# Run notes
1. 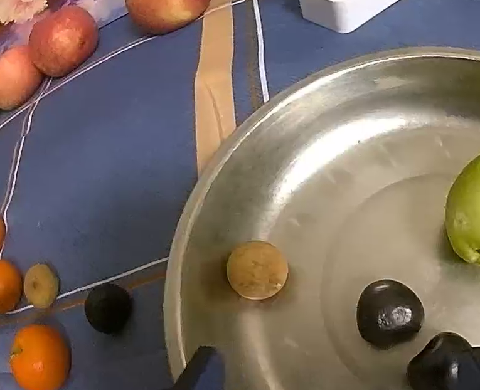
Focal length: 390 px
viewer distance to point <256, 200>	18.7 cm.
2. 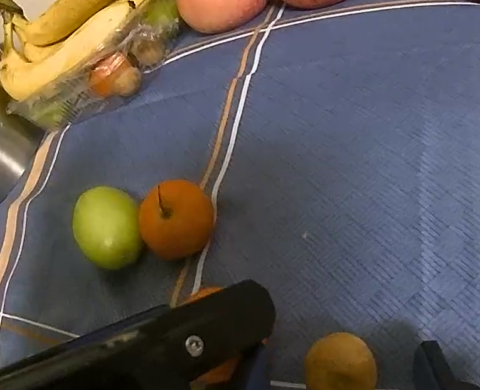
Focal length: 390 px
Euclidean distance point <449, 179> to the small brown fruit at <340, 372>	8.9 cm.
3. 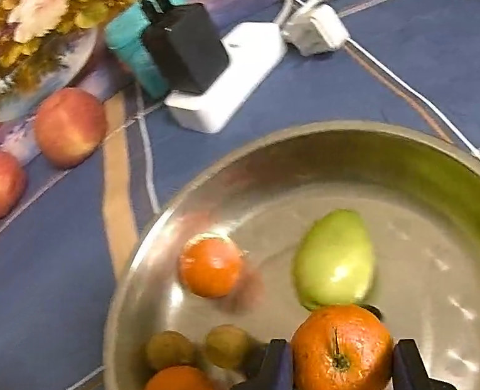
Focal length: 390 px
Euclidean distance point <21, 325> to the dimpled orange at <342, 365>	30.3 cm.
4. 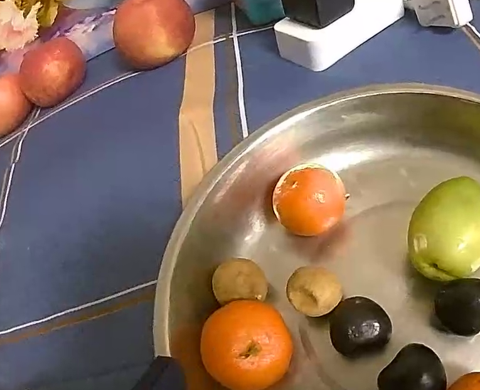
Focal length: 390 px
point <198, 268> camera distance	18.6 cm.
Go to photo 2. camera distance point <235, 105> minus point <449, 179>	8.9 cm.
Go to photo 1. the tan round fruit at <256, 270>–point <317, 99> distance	9.1 cm.
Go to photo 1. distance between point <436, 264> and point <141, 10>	30.0 cm.
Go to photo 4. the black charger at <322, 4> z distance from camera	24.6 cm.
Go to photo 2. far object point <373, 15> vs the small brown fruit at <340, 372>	Point <373, 15>.
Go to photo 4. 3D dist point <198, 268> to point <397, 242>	10.1 cm.
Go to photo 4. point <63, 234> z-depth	26.2 cm.
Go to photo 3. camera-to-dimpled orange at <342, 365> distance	10.6 cm.
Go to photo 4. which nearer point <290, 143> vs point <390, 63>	Point <290, 143>.
